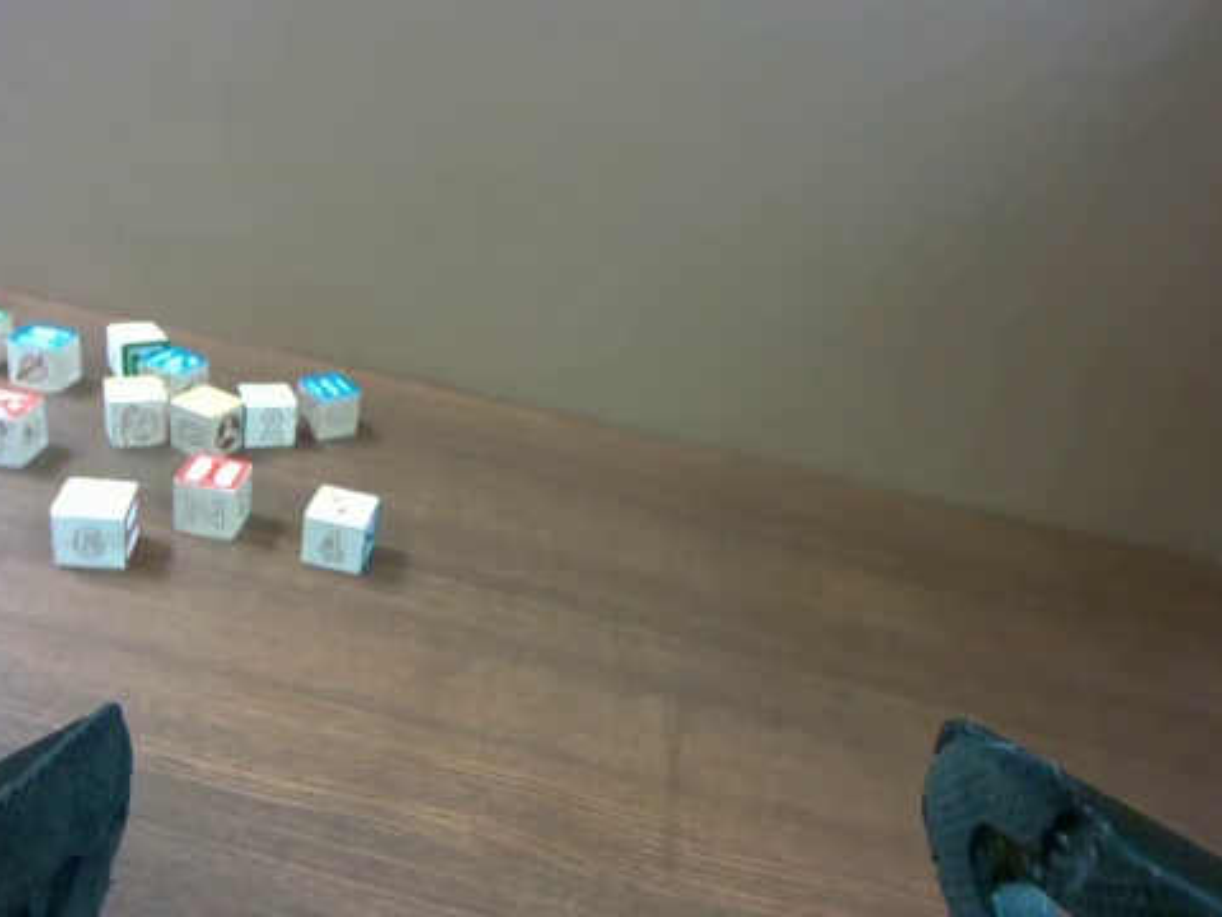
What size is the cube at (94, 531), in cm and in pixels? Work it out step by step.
True size ≈ 3.9 cm
Endpoints: (93, 565), (97, 478)
Size in the image = √((97 - 93)² + (565 - 478)²) = 87 px
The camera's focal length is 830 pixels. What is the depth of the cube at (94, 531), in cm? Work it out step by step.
Distance from the camera = focal length · true size / size in the image = 830 · 3.9 / 87 = 37.2 cm
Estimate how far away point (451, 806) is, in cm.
30.0
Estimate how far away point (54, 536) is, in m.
0.36
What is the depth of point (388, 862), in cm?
27.4
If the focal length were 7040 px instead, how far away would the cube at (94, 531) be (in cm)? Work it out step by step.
Distance from the camera = focal length · true size / size in the image = 7040 · 3.9 / 87 = 315.6 cm
